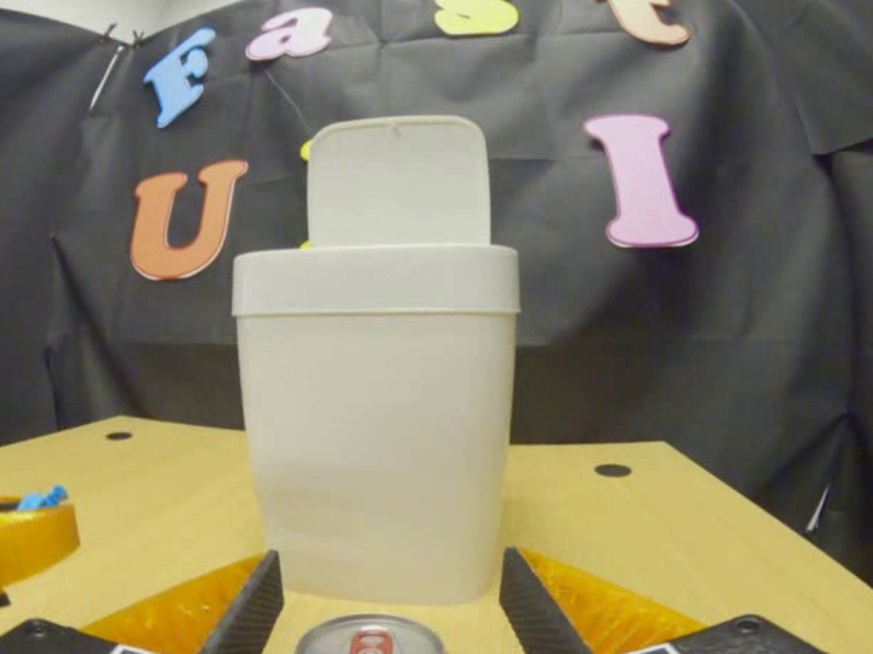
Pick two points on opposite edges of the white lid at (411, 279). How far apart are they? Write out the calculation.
Real size ≈ 18.9 cm
Edge pixels: (233, 281), (516, 278)
Size in the image = √((516 - 233)² + (281 - 278)²) = 283 px
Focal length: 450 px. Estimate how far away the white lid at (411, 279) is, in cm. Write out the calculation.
Depth = focal length × real size / size in the image = 450 × 18.9 / 283 = 30.1 cm
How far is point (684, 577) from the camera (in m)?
0.292
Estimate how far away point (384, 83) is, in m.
0.803
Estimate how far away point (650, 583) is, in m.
0.298
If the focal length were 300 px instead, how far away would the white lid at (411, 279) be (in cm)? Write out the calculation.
Depth = focal length × real size / size in the image = 300 × 18.9 / 283 = 20.0 cm
